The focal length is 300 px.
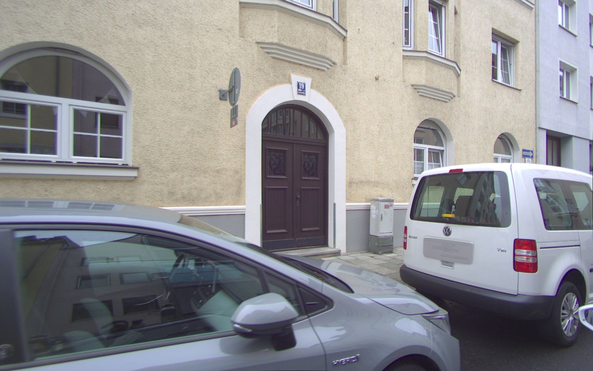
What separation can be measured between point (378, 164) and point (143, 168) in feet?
16.6

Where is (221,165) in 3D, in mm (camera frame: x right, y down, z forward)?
(-1370, -378, 5375)

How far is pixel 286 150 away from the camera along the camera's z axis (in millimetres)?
6399

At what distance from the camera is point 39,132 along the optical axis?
8.47 metres

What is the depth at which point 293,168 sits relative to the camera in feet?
20.9

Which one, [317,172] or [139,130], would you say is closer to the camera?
[139,130]

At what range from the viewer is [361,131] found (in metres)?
7.07

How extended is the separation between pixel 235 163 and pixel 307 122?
309 cm

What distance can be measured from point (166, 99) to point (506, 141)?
11290mm

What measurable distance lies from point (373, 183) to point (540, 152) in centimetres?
860

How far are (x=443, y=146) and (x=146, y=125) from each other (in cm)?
790

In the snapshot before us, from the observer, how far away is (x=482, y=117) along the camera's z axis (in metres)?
9.67

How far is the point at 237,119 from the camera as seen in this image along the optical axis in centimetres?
555

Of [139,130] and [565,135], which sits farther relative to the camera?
[565,135]

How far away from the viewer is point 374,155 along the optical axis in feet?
23.8

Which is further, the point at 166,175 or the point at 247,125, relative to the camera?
the point at 247,125

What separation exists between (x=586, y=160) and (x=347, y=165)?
1482 centimetres

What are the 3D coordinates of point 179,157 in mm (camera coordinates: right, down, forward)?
(-1984, -482, 5045)

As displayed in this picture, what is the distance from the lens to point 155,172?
4845mm

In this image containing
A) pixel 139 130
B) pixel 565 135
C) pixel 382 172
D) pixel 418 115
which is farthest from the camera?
pixel 565 135

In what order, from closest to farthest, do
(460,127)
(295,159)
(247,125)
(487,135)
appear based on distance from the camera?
1. (247,125)
2. (295,159)
3. (460,127)
4. (487,135)

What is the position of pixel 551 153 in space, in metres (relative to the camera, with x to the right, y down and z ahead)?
(10.93, -1.44, 13.18)

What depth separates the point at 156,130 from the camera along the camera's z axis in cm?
486
